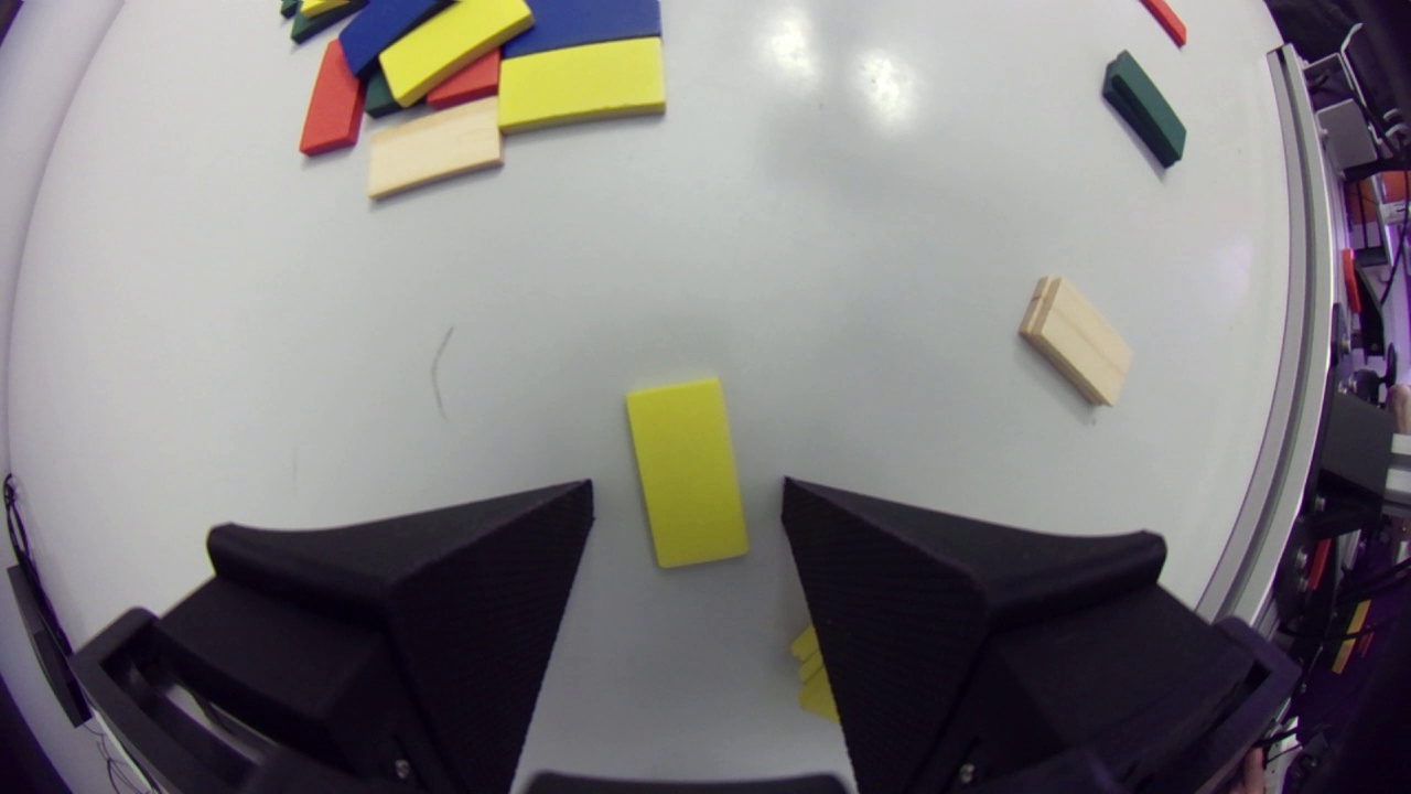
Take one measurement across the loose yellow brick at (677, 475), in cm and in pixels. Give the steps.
True span ≈ 2.1 cm
Edges: (641, 482), (734, 465)
Span in the image = √((734 - 641)² + (482 - 465)²) = 95 px
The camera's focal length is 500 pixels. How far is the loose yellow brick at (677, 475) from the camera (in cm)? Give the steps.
Distance = focal length × true span / span in the image = 500 × 2.1 / 95 = 11.1 cm
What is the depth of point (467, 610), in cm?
6.4
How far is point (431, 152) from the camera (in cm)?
10.9
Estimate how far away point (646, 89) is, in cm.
10.8
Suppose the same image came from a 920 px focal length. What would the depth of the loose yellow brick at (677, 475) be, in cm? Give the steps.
Distance = focal length × true span / span in the image = 920 × 2.1 / 95 = 20.3 cm
